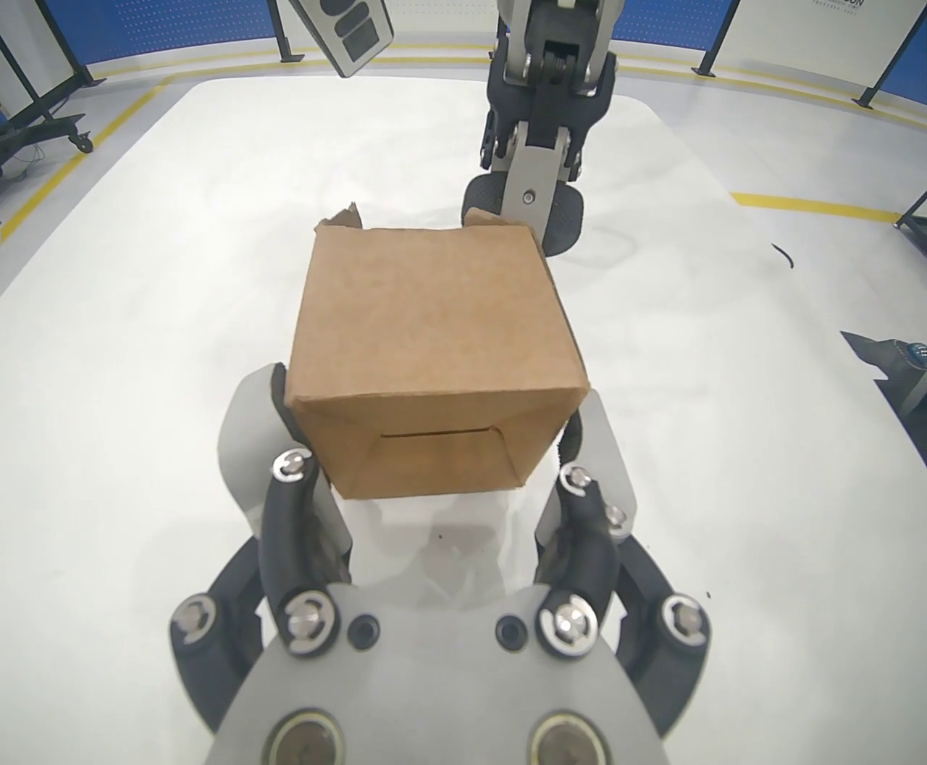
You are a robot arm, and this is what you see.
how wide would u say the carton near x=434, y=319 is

Approx. 8.0 centimetres.

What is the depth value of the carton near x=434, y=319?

Approx. 10.3 centimetres.

